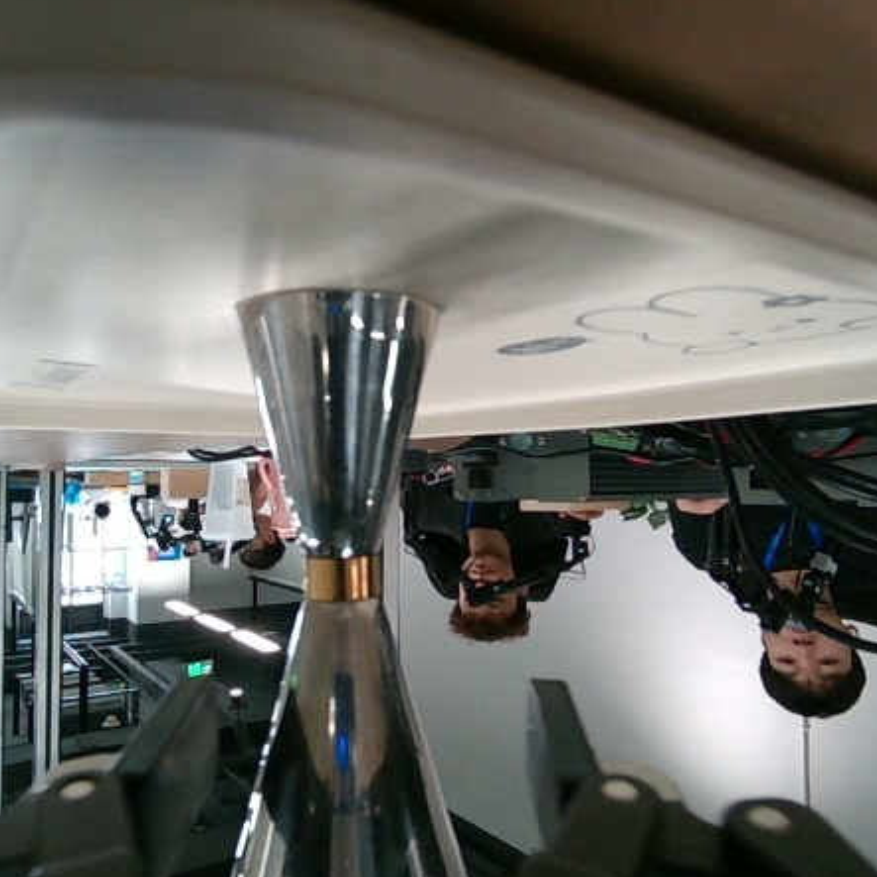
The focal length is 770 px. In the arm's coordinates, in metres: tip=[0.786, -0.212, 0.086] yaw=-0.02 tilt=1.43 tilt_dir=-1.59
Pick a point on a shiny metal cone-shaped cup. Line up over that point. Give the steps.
Shiny metal cone-shaped cup: at (347, 828)
Where the gripper would land: (364, 345)
Error right in the image ≈ -0.003 m
Error up in the image ≈ 0.031 m, after correcting for the viewing angle (in raw pixels, the point is below the landing spot)
Image right, in the arm's axes = (cos(yaw), sin(yaw)) = (cos(-0.02), sin(-0.02)) = (1.000, -0.020)
Image up, in the arm's axes = (-sin(yaw), cos(yaw)) = (0.020, 1.000)
Move = error right × image right + error up × image up = -0.003 × (1.000, -0.020) + 0.031 × (0.020, 1.000) = (-0.002, 0.031) m
New position = tip + move = (0.786, -0.212) + (-0.002, 0.031) = (0.784, -0.181) m
Distance to move = √((-0.002)² + 0.031²) = 0.031 m
Lined up before moving (within 0.02 m)? 0.031 ≥ 0.02, so no
